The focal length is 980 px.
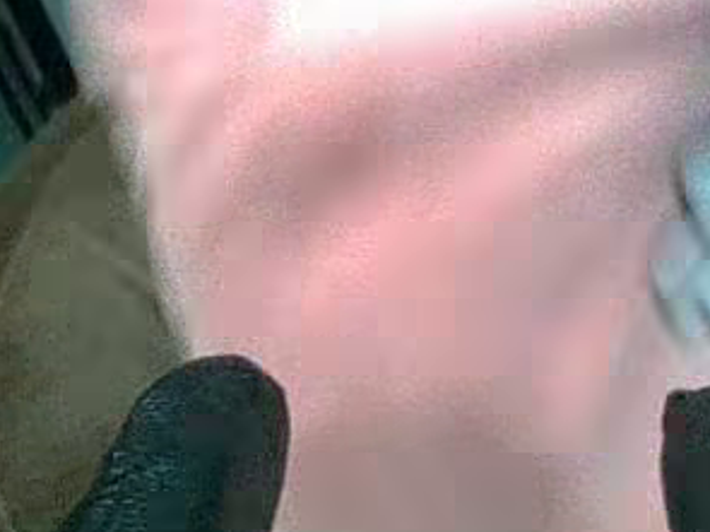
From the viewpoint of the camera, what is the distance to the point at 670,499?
3.93 inches

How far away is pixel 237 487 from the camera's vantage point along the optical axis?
0.07 m

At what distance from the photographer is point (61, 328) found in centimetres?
59.6

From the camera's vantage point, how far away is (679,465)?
0.310ft

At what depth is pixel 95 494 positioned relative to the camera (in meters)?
0.07

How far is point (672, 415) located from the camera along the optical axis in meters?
0.10

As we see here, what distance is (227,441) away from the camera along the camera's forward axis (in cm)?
7.7

